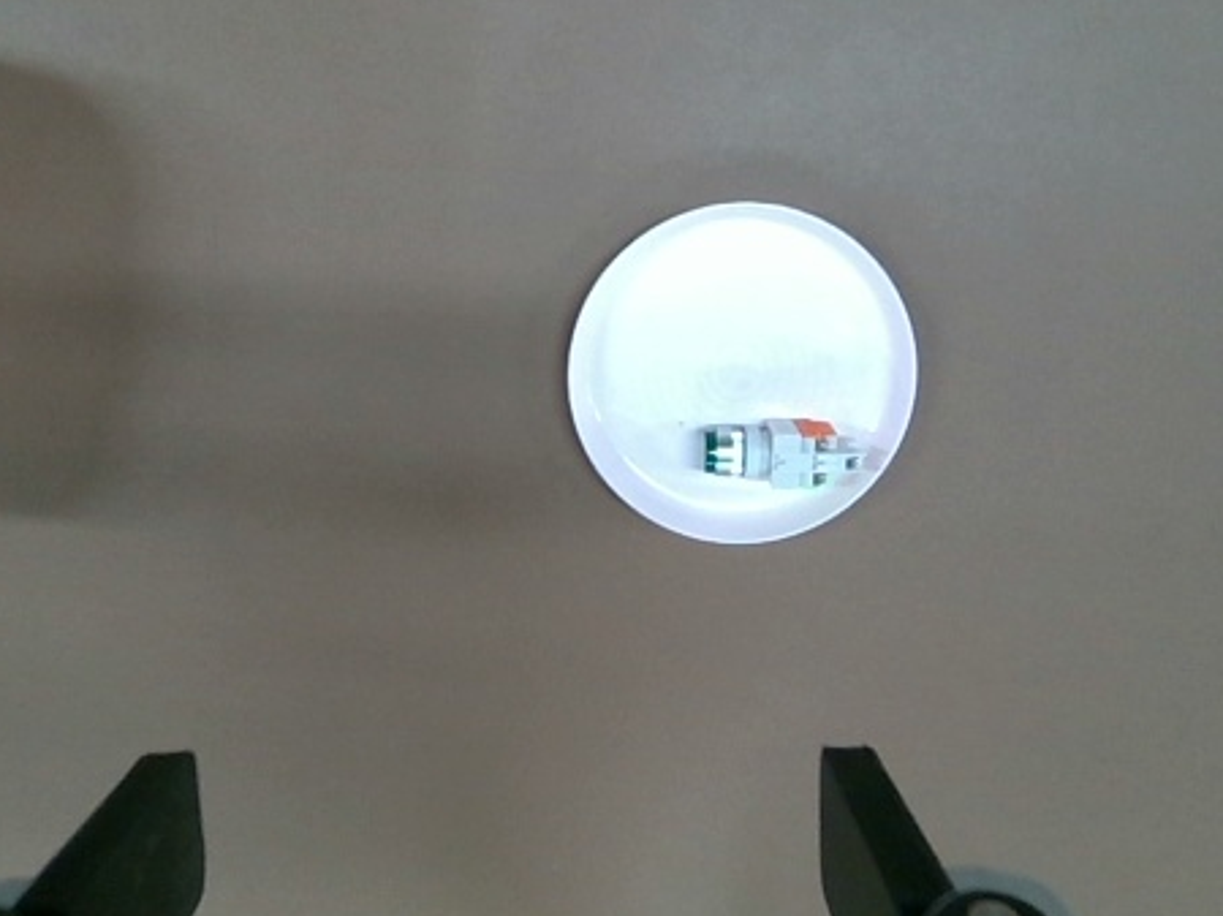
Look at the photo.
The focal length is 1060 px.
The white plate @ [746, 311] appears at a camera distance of 57.0 centimeters.
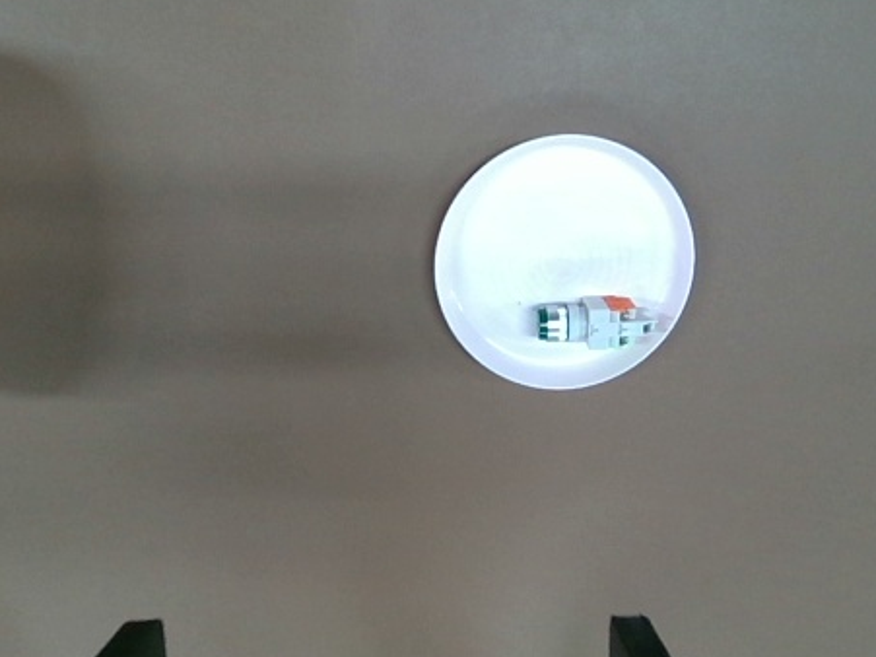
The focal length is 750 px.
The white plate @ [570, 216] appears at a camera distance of 54.0 centimeters.
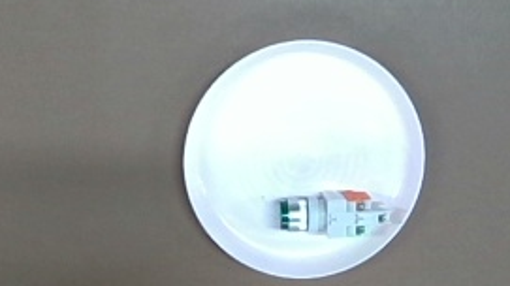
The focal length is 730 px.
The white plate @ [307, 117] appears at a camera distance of 56.9 centimeters.
